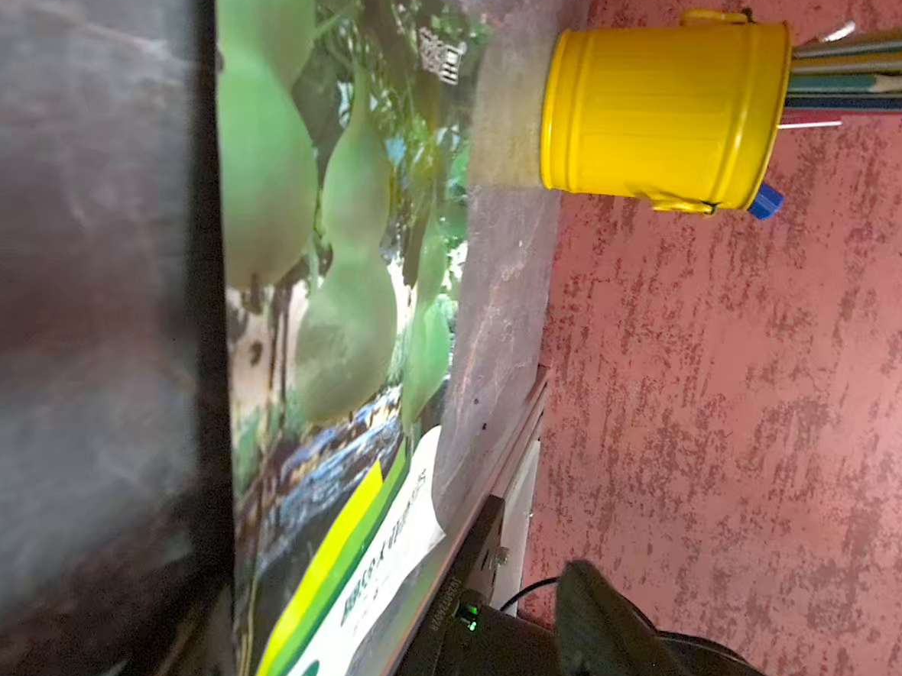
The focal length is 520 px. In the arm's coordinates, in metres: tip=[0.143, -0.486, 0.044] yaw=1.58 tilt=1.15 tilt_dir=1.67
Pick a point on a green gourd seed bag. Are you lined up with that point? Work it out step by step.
Green gourd seed bag: pixel (306, 240)
Going straight down, the gripper lands at: (276, 539)
Offset right in the image ≈ 0.018 m
Offset up in the image ≈ 0.055 m
Image right, in the arm's axes = (cos(yaw), sin(yaw)) = (cos(1.58), sin(1.58)) = (-0.009, 1.000)
Image up, in the arm's axes = (-sin(yaw), cos(yaw)) = (-1.000, -0.009)
Move = offset right · image right + offset up · image up = 0.018 · (-0.009, 1.000) + 0.055 · (-1.000, -0.009) = (-0.055, 0.018) m
Target = tip + move = (0.143, -0.486) + (-0.055, 0.018) = (0.088, -0.468) m
Length of the move = √((-0.055)² + 0.018²) = 0.058 m
Lined up (within 0.02 m)? 0.058 ≥ 0.02, so no
